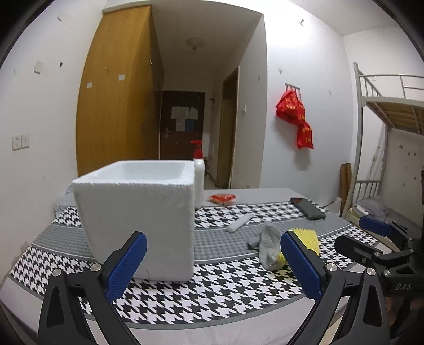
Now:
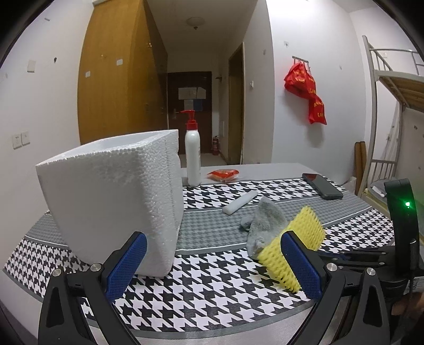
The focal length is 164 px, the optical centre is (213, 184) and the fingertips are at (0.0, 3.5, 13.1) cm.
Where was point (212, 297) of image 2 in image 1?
[228, 293]
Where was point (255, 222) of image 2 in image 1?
[262, 242]
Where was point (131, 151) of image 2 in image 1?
[186, 187]
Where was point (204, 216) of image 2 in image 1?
[211, 233]
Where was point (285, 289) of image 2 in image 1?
[282, 286]
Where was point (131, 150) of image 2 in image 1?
[185, 186]
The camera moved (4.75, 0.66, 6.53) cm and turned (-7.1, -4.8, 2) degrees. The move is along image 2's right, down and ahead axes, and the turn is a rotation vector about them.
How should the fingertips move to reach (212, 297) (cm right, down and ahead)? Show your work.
In image 1: (228, 293)
Lens distortion: too large to triangulate
Depth by eye ≈ 15.7 cm
Right of the camera ≈ -0.1 cm
Down from the camera ≈ 13.0 cm
Offset = (right, down, depth) − fingertips = (-0.1, 13.0, 15.7) − (0.0, 3.5, 13.1) = (-0.1, 9.5, 2.6) cm
Would the fingertips close on that exact spot? no
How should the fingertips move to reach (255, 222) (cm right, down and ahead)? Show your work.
In image 1: (262, 242)
Lens distortion: too large to triangulate
Depth by eye ≈ 26.0 cm
Right of the camera ≈ 7.0 cm
Down from the camera ≈ 6.2 cm
Offset = (right, down, depth) − fingertips = (7.0, 6.2, 26.0) − (0.0, 3.5, 13.1) = (7.0, 2.7, 12.9) cm
Would the fingertips close on that exact spot? no
